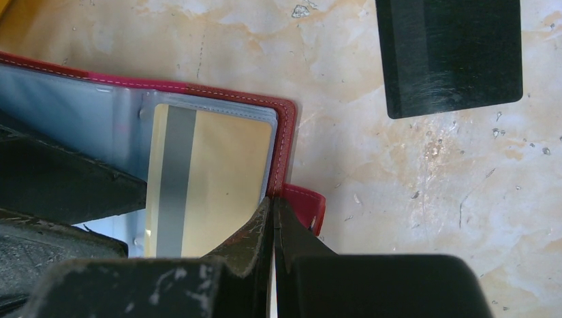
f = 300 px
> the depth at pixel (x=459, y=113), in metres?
0.127 metres
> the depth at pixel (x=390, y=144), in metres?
0.136 metres
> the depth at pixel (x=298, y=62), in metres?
0.140 metres
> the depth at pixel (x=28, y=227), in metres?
0.088 metres
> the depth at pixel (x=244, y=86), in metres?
0.148 metres
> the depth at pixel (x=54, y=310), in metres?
0.030 metres
